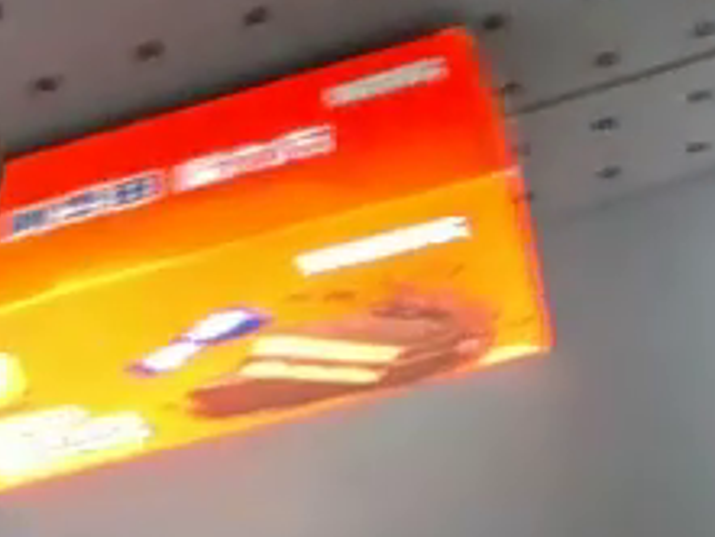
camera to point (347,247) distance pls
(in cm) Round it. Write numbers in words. Twenty-three centimetres
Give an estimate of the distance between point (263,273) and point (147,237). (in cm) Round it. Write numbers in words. Three centimetres
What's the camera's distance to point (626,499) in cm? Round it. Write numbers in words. Twenty-seven centimetres
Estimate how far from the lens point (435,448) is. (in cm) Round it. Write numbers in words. Twenty-nine centimetres
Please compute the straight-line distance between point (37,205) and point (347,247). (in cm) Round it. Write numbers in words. Seven centimetres
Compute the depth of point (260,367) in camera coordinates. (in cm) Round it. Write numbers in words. Twenty-seven centimetres
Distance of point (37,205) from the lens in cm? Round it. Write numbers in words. Twenty-four centimetres
